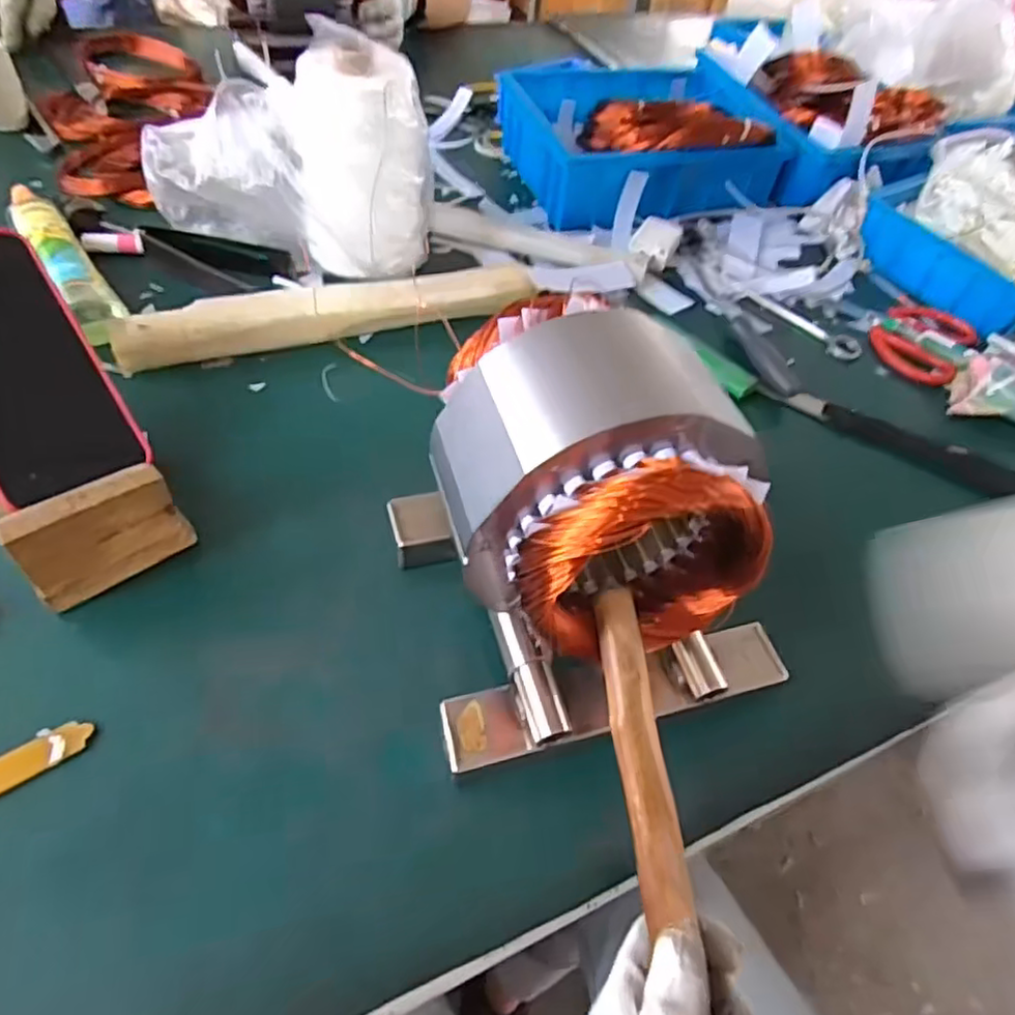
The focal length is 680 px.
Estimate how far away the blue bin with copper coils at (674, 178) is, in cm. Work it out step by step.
Edges: (501, 143), (769, 108)
Real size ≈ 30.2 cm
Size in the image = sqrt((769 - 501)^2 + (143 - 108)^2) = 270 px
Depth = focal length * real size / size in the image = 680 * 30.2 / 270 = 76.1 cm
